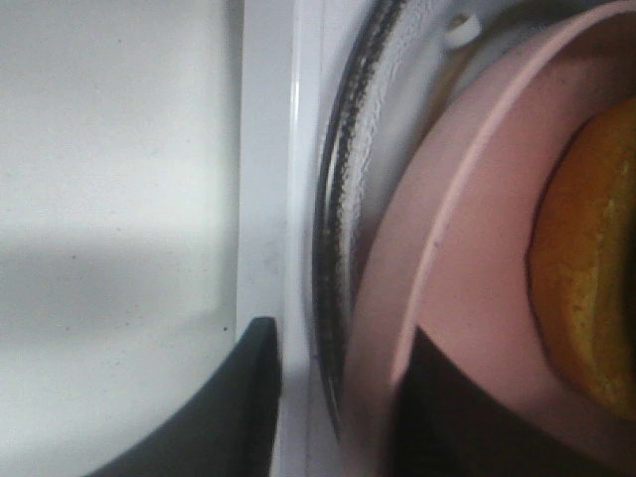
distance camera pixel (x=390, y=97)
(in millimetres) The camera is separated from pixel (x=390, y=97) by 129 millimetres.
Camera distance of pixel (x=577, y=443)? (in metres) The estimated depth of pixel (x=577, y=443) from the camera is 0.070 metres.
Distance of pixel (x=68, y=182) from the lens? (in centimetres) The camera sees pixel (x=68, y=182) at a depth of 12.9 centimetres.
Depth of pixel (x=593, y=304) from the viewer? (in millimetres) The camera is separated from pixel (x=593, y=304) by 145 millimetres.
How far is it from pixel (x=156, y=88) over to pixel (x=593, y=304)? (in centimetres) Going straight from pixel (x=156, y=88) to pixel (x=593, y=304) covers 13.8 centimetres.
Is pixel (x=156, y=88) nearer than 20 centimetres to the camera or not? Yes.
